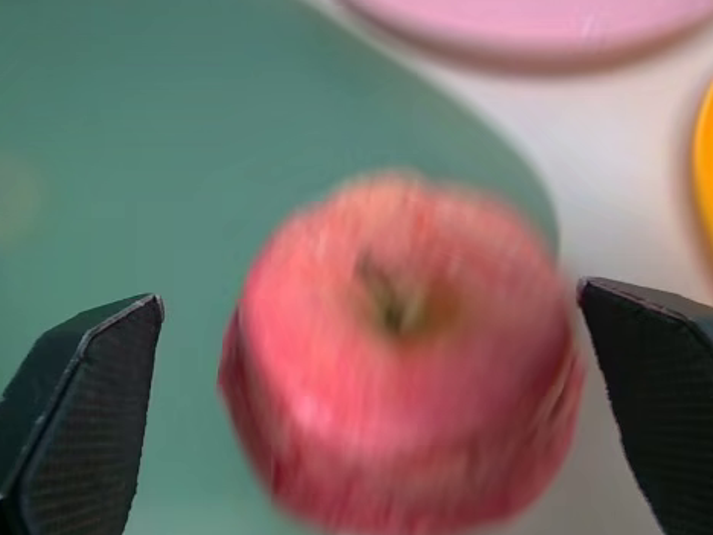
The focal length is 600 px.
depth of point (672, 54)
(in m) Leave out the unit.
0.234
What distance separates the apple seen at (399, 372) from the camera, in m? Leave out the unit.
0.100
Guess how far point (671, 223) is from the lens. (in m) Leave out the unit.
0.196
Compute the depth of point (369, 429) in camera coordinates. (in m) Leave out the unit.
0.096
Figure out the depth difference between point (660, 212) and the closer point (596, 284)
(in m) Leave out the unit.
0.098
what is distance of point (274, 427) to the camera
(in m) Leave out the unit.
0.103
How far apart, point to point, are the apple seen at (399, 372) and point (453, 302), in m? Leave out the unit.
0.017
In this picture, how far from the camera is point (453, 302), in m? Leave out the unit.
0.108
